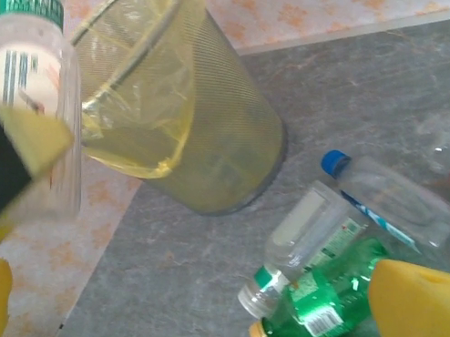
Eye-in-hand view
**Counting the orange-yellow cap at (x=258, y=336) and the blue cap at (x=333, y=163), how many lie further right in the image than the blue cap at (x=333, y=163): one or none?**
none

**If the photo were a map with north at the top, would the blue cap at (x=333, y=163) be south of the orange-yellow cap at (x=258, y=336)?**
no

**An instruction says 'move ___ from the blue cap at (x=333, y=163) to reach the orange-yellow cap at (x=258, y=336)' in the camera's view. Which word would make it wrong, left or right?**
right

